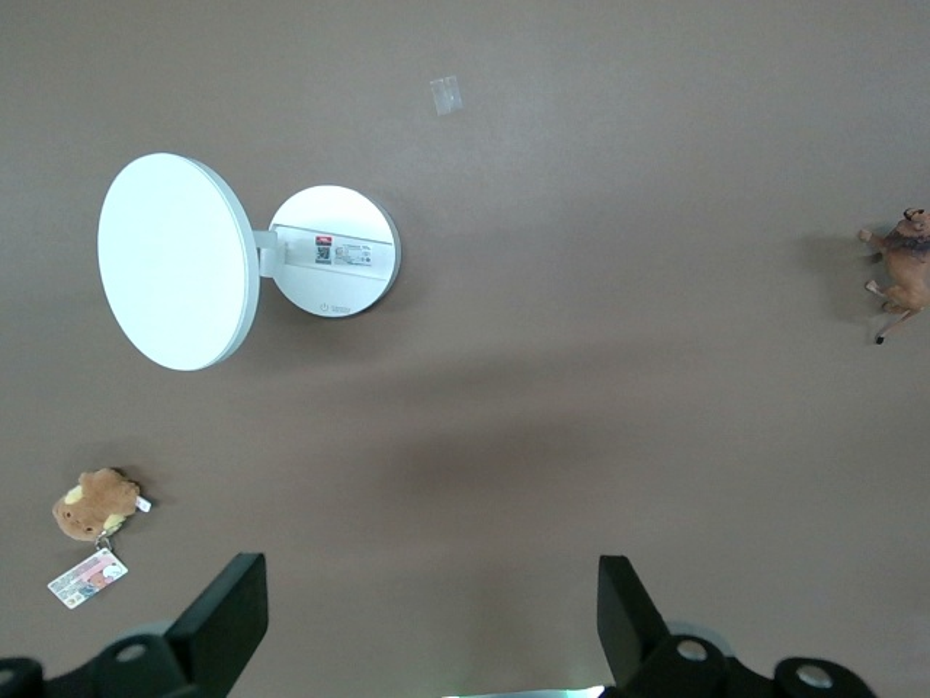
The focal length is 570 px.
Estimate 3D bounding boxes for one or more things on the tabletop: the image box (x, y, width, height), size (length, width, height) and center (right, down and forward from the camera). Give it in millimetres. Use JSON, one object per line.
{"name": "white round stand", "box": [97, 154, 303, 217], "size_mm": [140, 113, 259], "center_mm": [-136, -68, 415]}

